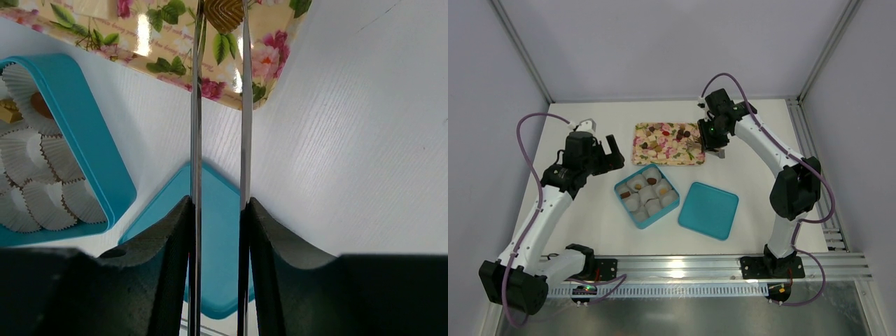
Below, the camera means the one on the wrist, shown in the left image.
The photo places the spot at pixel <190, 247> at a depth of 0.116 m.
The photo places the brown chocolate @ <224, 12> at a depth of 0.180 m.
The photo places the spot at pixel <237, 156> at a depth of 0.288 m.
